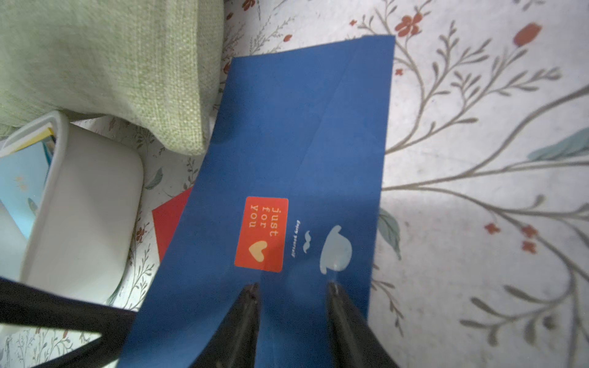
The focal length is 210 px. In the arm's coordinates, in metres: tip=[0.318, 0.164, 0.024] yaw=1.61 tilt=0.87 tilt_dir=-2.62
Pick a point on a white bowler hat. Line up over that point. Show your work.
White bowler hat: pixel (336, 250)
Spot straight below the gripper: (304, 292)
Offset right in the image: about 0.018 m
Offset up in the image: about 0.020 m
Image right, in the arm's axes = (cos(yaw), sin(yaw)) = (cos(1.61), sin(1.61)) = (-0.039, 0.999)
Image up, in the arm's axes = (-sin(yaw), cos(yaw)) = (-0.999, -0.039)
Move = offset right * image right + offset up * image up = 0.018 * (-0.039, 0.999) + 0.020 * (-0.999, -0.039) = (-0.021, 0.017) m
Goal = tip + move = (0.318, 0.164) + (-0.021, 0.017) = (0.297, 0.181) m
Distance to move = sqrt((-0.021)^2 + 0.017^2) = 0.027 m
Lined up before the move (within 0.02 m)? 0.027 >= 0.02, so no
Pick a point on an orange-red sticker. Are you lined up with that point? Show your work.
Orange-red sticker: pixel (262, 235)
Spot straight below the gripper: (304, 292)
Offset right in the image: about -0.027 m
Offset up in the image: about 0.027 m
Image right, in the arm's axes = (cos(yaw), sin(yaw)) = (cos(1.61), sin(1.61)) = (-0.039, 0.999)
Image up, in the arm's axes = (-sin(yaw), cos(yaw)) = (-0.999, -0.039)
Move = offset right * image right + offset up * image up = -0.027 * (-0.039, 0.999) + 0.027 * (-0.999, -0.039) = (-0.026, -0.028) m
Goal = tip + move = (0.318, 0.164) + (-0.026, -0.028) = (0.292, 0.136) m
Distance to move = sqrt((-0.026)^2 + (-0.028)^2) = 0.038 m
Lined up (within 0.02 m)? 0.038 >= 0.02, so no
